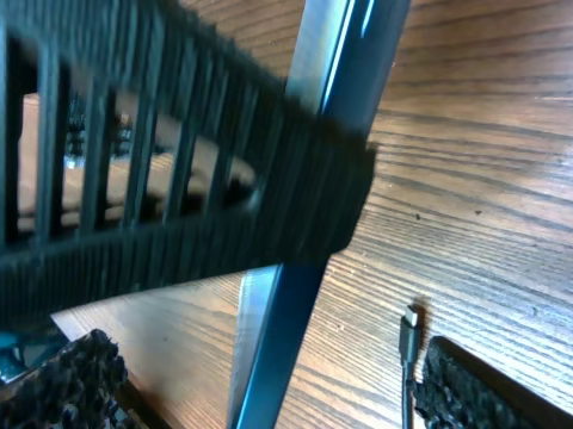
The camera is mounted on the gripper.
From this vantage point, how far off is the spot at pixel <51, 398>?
0.065 metres
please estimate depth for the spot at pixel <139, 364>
0.464 metres
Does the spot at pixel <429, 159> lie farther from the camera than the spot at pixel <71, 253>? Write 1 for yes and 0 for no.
1
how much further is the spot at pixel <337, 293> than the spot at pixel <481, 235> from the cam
0.061 metres
